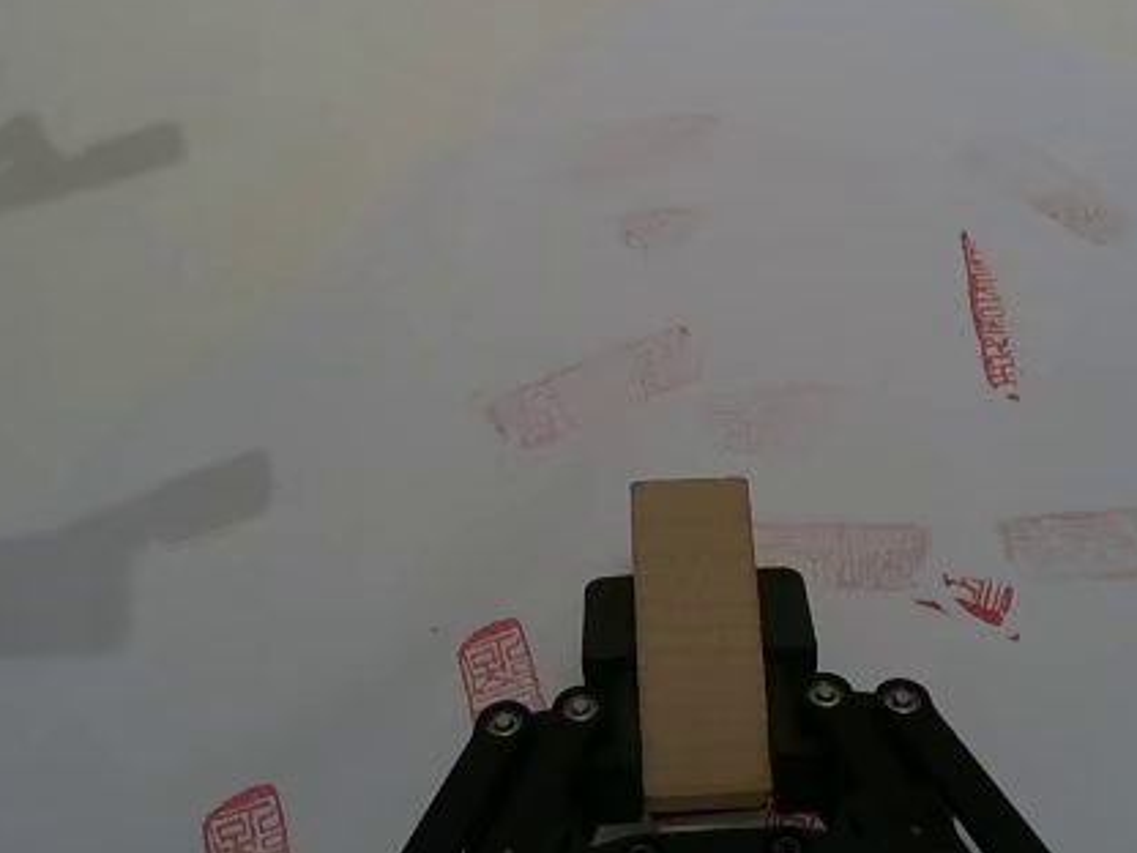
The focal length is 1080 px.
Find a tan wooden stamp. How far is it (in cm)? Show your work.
Pixel: (695, 550)
Opposite edges: (692, 480), (708, 811)
Apparent span = sqrt((708 - 692)^2 + (811 - 480)^2) = 331 px
Actual span: about 4.7 cm
Distance from the camera = focal length * actual span / apparent span = 1080 * 4.7 / 331 = 15.3 cm
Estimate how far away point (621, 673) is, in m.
0.16
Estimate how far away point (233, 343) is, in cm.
20.3
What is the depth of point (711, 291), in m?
0.20
